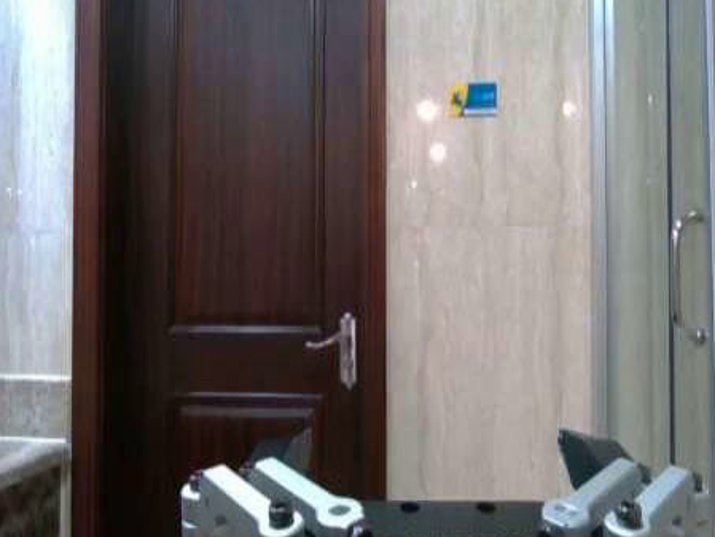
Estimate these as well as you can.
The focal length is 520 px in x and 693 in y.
Find the depth of the surface at <217, 313>.
a: 0.9 m b: 1.5 m
b
What is the depth value of the surface at <703, 126>?
a: 0.1 m b: 0.2 m c: 0.4 m d: 0.8 m
d
Between the surface at <418, 488> and the surface at <335, 69>, which is nearer the lens?
a: the surface at <335, 69> b: the surface at <418, 488>
b
The surface at <542, 83> is how far from the camera?
a: 0.7 m b: 2.2 m c: 3.9 m d: 1.3 m
d
Camera-to-surface at <308, 212> range?
a: 3.2 m b: 1.5 m
b
